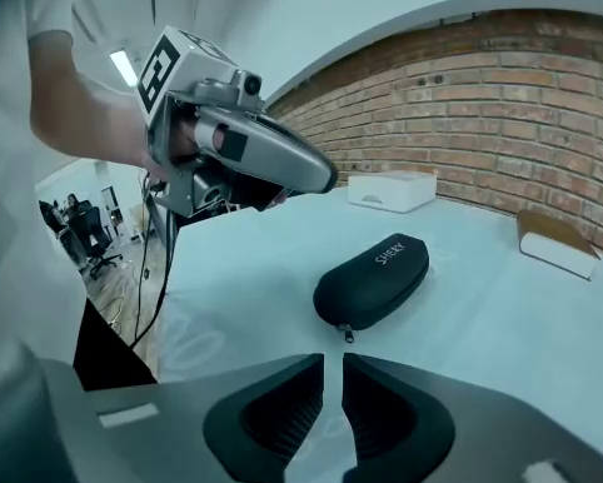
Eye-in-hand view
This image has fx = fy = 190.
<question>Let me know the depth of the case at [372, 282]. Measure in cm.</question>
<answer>roughly 15.0 cm</answer>
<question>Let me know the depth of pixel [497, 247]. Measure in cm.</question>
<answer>roughly 23.8 cm</answer>
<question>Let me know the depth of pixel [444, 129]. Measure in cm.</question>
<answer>roughly 51.4 cm</answer>
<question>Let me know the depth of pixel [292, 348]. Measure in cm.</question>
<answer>roughly 15.5 cm</answer>
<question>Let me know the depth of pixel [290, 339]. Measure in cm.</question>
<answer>roughly 16.5 cm</answer>
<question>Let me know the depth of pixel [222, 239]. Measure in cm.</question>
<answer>roughly 44.8 cm</answer>
